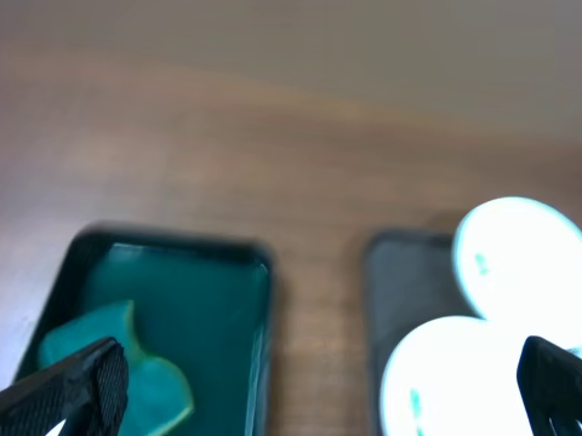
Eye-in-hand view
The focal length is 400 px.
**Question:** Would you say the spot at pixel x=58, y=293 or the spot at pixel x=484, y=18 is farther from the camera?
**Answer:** spot at pixel x=484, y=18

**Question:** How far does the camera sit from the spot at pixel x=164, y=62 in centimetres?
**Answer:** 55.0

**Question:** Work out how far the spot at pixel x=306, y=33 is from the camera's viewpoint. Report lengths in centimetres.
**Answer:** 49.7

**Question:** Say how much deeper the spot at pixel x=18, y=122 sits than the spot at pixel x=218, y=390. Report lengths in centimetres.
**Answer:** 13.5

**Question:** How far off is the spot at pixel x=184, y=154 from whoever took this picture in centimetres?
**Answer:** 49.1

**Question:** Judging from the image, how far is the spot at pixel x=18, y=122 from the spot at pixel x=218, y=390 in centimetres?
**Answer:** 38.8

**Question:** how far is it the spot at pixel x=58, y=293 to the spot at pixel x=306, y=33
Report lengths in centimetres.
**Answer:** 39.7

